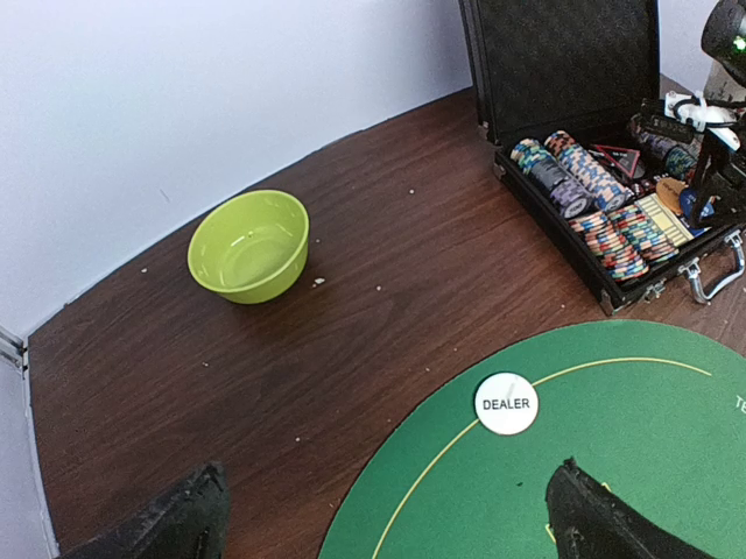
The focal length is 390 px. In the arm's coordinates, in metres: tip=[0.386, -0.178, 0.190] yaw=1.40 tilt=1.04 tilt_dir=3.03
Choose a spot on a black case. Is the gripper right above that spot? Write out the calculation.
Black case: pixel (557, 64)
Spot straight below the gripper: (415, 513)
Gap right in the image ≈ 0.181 m
Gap up in the image ≈ 0.400 m
Image right, in the arm's axes = (cos(yaw), sin(yaw)) = (cos(1.40), sin(1.40)) = (0.170, 0.985)
Image up, in the arm's axes = (-sin(yaw), cos(yaw)) = (-0.985, 0.170)
Move = gap right * image right + gap up * image up = 0.181 * (0.170, 0.985) + 0.400 * (-0.985, 0.170) = (-0.363, 0.246) m
Goal = tip + move = (0.386, -0.178) + (-0.363, 0.246) = (0.023, 0.068) m
Distance to move = sqrt((-0.363)^2 + 0.246^2) = 0.439 m
Lined up (within 0.02 m)? 0.439 >= 0.02, so no
